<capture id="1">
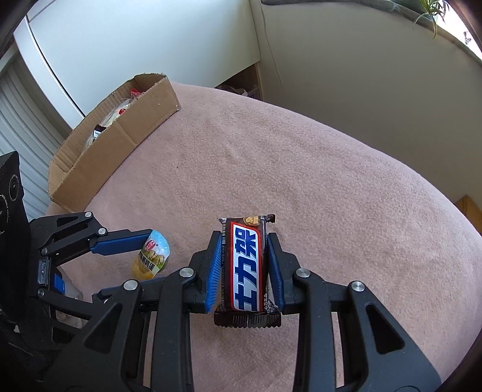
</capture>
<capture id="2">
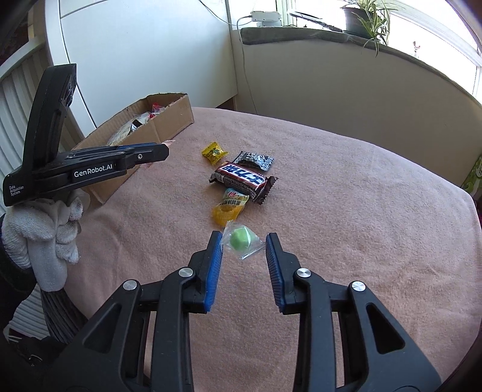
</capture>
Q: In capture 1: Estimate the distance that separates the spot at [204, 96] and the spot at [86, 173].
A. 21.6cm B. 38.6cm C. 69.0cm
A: A
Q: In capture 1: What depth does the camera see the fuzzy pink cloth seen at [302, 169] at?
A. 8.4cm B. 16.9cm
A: B
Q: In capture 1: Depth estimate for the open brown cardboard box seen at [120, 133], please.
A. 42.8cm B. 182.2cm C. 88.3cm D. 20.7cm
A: D
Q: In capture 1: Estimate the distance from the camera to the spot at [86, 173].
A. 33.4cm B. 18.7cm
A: B
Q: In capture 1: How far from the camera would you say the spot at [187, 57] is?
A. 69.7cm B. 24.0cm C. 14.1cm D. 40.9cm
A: D
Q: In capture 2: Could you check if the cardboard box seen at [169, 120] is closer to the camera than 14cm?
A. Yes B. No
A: B
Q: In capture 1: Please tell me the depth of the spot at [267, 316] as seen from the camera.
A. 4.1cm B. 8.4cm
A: B
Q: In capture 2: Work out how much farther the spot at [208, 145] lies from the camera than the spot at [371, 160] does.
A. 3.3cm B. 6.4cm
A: B
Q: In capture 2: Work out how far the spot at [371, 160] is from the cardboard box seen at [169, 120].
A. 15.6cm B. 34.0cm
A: B
